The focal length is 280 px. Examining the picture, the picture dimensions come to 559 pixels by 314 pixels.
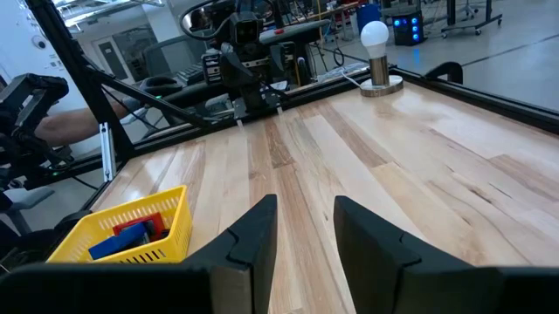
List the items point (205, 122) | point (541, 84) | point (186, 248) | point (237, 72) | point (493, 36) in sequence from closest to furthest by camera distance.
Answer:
point (186, 248)
point (237, 72)
point (205, 122)
point (541, 84)
point (493, 36)

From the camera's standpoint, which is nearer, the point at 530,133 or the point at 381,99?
the point at 530,133

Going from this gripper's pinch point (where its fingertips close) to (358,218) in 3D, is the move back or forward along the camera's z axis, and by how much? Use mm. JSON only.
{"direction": "back", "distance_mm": 26}

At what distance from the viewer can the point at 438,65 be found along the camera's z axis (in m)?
0.598

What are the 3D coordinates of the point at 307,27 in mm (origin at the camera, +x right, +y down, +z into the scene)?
(117, -569, 1213)

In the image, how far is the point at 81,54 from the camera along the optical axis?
63.6cm

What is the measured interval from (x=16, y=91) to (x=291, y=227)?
865mm

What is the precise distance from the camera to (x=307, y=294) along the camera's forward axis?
0.255 metres

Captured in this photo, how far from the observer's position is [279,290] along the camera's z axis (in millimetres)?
267

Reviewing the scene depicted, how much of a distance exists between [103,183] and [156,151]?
5.89 inches

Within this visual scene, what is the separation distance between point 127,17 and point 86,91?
4.192 metres

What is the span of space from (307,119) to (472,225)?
41.8 cm

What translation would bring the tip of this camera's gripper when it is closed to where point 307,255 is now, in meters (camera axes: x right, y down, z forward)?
(0.018, 0.082, 0.186)

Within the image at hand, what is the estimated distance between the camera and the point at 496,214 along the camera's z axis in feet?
0.899

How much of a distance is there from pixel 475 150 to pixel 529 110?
0.368 ft

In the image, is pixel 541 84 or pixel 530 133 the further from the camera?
pixel 541 84

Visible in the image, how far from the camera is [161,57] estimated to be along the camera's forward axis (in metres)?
2.117

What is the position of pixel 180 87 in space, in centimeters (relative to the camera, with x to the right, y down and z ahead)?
(-38.7, -27.7, 108.7)

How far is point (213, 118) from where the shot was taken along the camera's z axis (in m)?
0.764

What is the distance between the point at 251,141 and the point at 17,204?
1.845 feet

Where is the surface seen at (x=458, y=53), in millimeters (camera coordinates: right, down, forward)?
(2338, -1387, 3671)

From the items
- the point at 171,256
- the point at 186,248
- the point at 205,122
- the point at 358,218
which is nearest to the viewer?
the point at 358,218

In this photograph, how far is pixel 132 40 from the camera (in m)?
4.120

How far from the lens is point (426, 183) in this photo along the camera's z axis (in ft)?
1.118

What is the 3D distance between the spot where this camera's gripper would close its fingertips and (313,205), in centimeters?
26.1

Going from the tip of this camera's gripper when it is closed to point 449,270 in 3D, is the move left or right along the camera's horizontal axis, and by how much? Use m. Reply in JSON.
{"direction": "right", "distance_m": 0.017}

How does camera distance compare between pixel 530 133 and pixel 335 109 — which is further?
pixel 335 109
